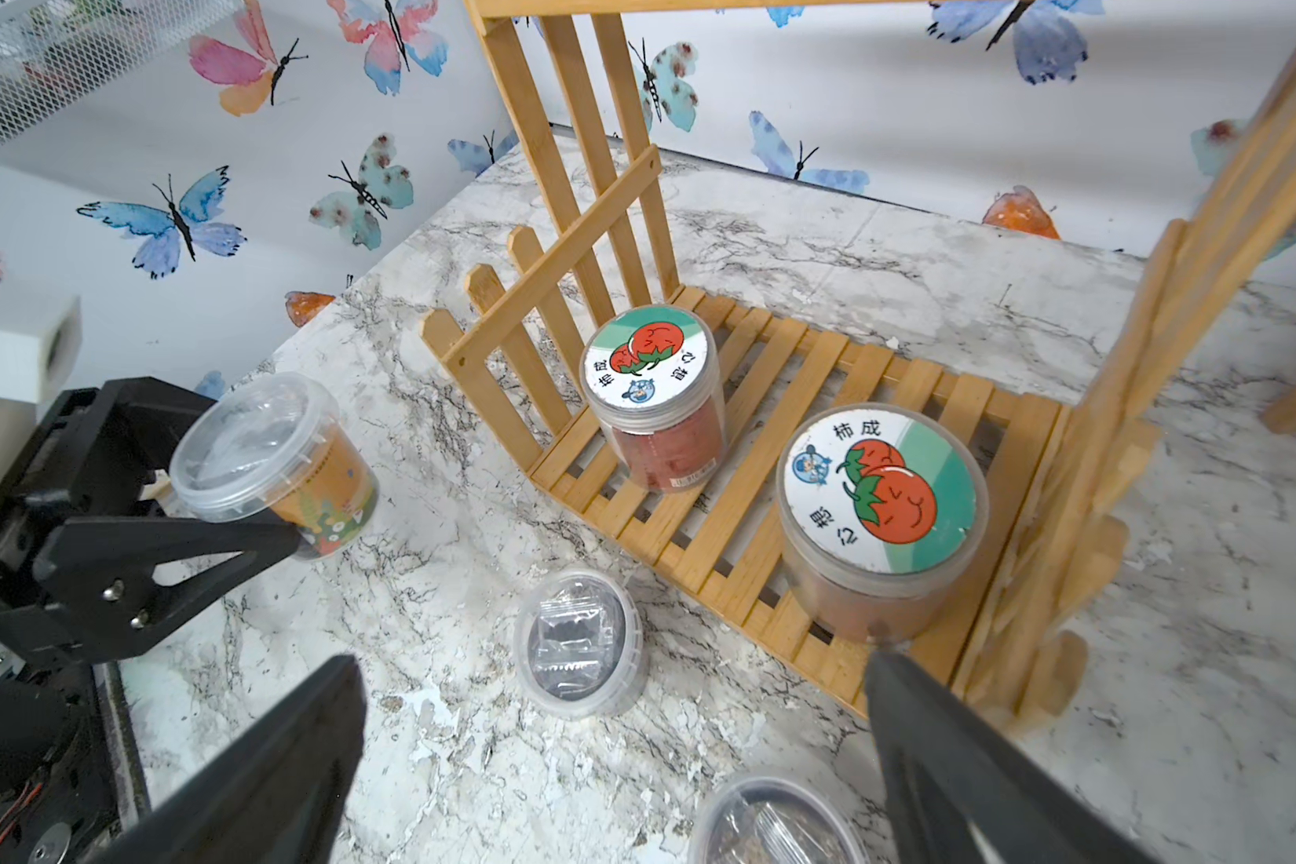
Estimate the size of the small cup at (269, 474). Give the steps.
Physical span ≈ 8.1 cm
Edges: (228, 393), (311, 555)
Apparent span = √((311 - 228)² + (555 - 393)²) = 182 px
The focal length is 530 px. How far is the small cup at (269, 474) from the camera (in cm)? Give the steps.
Depth = focal length × physical span / apparent span = 530 × 8.1 / 182 = 23.6 cm
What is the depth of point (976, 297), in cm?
40.1
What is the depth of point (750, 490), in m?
0.341
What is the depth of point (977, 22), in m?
0.379
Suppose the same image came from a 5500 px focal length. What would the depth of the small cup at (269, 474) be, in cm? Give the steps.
Depth = focal length × physical span / apparent span = 5500 × 8.1 / 182 = 244.8 cm
